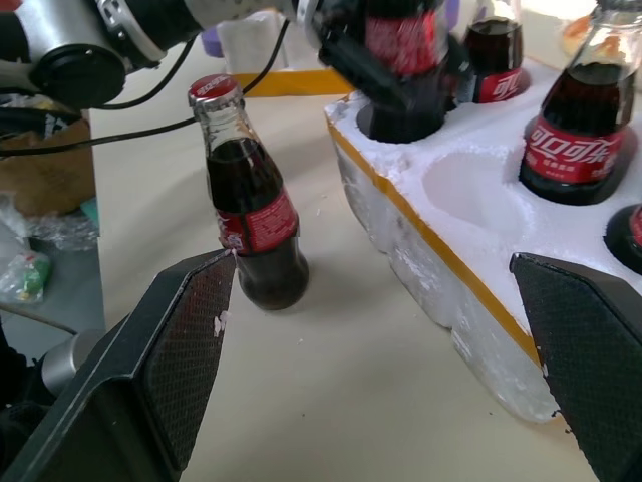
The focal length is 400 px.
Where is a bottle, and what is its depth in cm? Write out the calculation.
Position in the image: (257, 216)
Opposite edges: (214, 205), (282, 178)
Size in pixels = √((282 - 214)² + (205 - 178)²) = 73 px
Physical size ≈ 4.5 cm
Depth = focal length · physical size / size in pixels = 400 · 4.5 / 73 = 24.7 cm
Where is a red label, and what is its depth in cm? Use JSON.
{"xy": [560, 156], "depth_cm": 22.2}
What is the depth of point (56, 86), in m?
0.267
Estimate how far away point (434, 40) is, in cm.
24.0
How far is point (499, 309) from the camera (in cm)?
18.7
